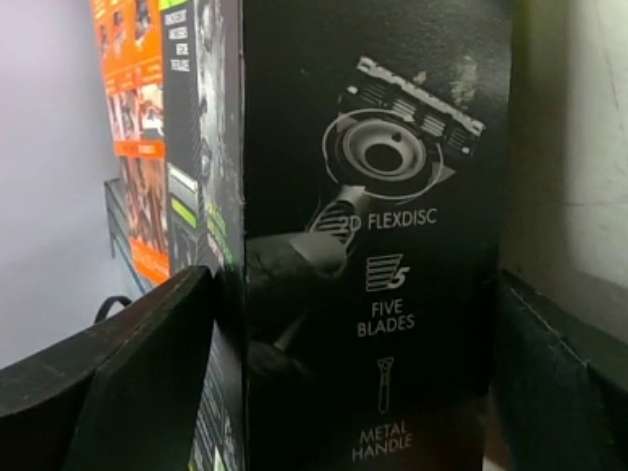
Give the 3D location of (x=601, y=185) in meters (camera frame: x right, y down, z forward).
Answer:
(0.060, -0.010, 0.129)

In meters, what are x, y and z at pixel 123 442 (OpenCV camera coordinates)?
(-0.027, 0.030, 0.096)

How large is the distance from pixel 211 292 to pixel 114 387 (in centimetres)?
5.1

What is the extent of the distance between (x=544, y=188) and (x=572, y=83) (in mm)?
25

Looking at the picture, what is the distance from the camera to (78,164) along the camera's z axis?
2.001 ft

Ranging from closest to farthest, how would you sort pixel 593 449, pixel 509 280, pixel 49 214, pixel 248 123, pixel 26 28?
pixel 593 449, pixel 248 123, pixel 509 280, pixel 26 28, pixel 49 214

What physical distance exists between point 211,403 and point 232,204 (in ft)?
0.175

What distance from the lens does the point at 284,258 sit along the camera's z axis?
109 mm

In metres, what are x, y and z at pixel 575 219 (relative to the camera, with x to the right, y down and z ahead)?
(0.058, -0.004, 0.137)

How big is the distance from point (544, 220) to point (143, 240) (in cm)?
18.8

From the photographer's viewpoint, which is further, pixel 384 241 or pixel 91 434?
pixel 384 241

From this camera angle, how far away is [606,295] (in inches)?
5.31

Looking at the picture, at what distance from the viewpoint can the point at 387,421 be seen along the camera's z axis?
123 mm

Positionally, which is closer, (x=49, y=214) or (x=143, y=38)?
(x=143, y=38)

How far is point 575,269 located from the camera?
141mm

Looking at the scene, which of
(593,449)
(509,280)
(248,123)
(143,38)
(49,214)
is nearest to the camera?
(593,449)

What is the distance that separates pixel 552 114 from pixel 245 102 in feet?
0.237

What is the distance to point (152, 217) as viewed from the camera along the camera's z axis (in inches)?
10.22

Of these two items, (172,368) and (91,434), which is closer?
(91,434)

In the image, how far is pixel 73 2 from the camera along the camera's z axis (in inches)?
20.87

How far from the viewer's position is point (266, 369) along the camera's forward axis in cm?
11.3

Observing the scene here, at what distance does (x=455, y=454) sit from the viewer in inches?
5.12
